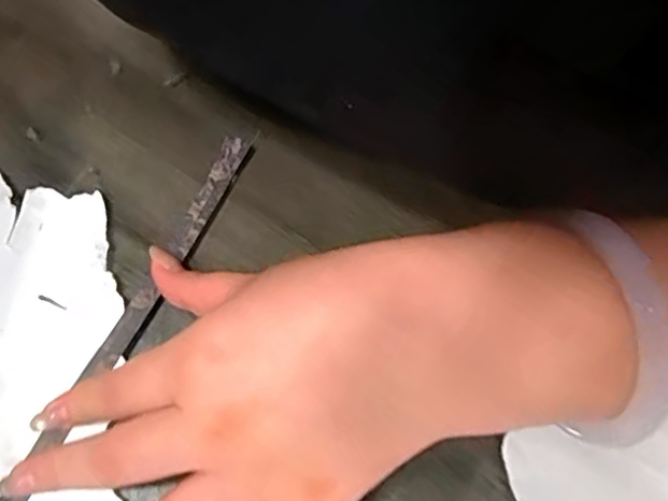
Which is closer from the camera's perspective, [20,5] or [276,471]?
[276,471]

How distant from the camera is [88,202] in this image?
314mm

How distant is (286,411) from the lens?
224mm

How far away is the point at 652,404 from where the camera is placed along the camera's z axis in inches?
9.22

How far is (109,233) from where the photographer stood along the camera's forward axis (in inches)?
12.25

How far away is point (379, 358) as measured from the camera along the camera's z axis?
0.727 feet

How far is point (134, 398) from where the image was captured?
9.68 inches

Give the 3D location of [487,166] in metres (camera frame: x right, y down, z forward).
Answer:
(0.073, -0.042, 0.339)

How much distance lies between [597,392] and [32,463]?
0.209 metres

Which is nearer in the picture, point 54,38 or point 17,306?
point 17,306

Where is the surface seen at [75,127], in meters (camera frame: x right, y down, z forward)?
(-0.134, -0.064, 0.330)

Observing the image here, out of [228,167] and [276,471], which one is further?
[228,167]

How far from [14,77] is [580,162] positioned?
286 millimetres

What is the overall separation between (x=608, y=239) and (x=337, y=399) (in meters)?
0.103

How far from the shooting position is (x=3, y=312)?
29.0cm

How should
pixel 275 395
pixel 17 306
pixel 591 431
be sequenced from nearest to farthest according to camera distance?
1. pixel 275 395
2. pixel 591 431
3. pixel 17 306

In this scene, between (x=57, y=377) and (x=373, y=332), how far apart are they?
0.148 metres

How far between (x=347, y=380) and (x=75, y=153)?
0.192 meters

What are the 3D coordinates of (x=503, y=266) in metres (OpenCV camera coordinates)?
(0.054, 0.004, 0.231)

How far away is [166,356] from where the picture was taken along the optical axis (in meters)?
0.240

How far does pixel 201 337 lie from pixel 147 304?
0.072 metres

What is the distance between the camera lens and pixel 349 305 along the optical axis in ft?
0.748

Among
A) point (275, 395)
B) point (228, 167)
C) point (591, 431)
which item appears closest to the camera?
point (275, 395)
